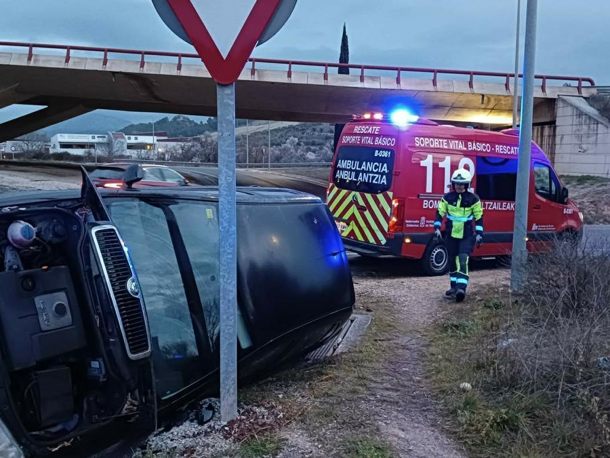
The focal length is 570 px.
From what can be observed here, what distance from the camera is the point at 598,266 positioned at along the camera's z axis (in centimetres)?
531

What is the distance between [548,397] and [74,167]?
107 feet

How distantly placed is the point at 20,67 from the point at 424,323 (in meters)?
24.8

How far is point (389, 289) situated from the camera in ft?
24.0

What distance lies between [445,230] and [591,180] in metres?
20.6

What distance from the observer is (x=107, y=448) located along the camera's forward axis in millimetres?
2796

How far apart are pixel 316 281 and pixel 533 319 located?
2132mm

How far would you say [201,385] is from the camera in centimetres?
324

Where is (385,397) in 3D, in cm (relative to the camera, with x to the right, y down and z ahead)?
(53, 111, 377)

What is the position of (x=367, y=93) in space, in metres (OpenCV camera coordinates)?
(2.99, -6.47, 27.39)

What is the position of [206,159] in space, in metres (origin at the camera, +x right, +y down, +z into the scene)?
(-10.27, -7.27, 59.33)

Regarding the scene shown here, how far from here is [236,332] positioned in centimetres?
331

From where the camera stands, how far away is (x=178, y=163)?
154 ft

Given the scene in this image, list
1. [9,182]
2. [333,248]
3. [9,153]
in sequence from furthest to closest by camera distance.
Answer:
1. [9,153]
2. [9,182]
3. [333,248]

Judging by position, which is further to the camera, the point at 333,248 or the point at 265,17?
the point at 333,248

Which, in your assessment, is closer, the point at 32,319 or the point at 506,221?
the point at 32,319

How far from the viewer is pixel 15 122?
37183 millimetres

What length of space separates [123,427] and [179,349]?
0.52 m

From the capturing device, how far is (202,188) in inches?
164

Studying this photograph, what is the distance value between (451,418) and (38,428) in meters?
2.31

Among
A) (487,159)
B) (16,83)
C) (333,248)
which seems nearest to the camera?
(333,248)

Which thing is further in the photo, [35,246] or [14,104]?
[14,104]

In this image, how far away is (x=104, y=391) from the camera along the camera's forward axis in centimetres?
269
